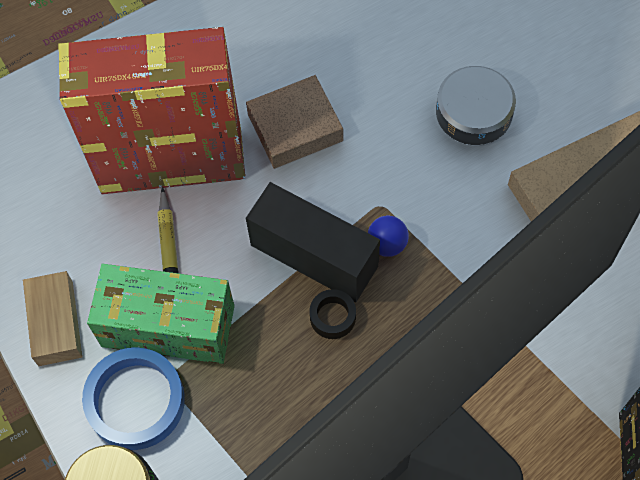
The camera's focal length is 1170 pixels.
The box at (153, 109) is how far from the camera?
112.0 cm
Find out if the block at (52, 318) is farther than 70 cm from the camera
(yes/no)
yes
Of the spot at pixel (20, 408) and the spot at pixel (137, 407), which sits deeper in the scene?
the spot at pixel (20, 408)
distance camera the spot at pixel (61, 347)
117.1 cm
